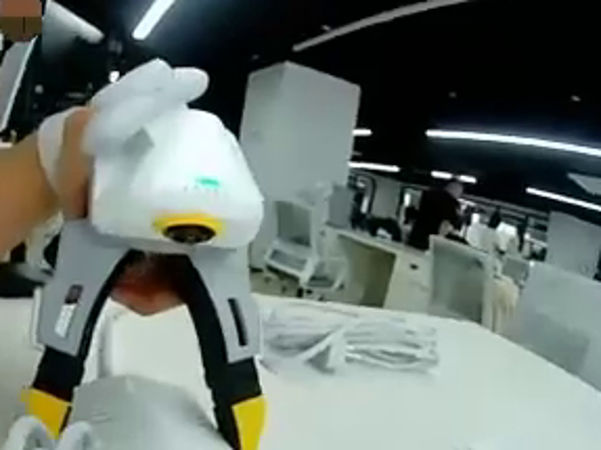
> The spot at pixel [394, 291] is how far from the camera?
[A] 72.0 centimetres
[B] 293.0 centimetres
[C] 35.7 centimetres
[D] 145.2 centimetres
[B]
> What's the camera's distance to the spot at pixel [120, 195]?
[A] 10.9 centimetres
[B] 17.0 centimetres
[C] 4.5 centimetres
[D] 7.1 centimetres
[B]
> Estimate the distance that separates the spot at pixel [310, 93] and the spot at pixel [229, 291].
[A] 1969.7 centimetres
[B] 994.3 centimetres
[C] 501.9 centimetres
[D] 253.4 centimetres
[C]
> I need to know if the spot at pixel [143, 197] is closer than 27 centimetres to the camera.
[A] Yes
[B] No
[A]
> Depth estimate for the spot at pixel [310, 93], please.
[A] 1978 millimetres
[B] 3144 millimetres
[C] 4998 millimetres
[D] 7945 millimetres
[C]
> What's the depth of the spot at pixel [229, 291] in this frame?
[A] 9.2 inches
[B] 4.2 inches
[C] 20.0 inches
[A]
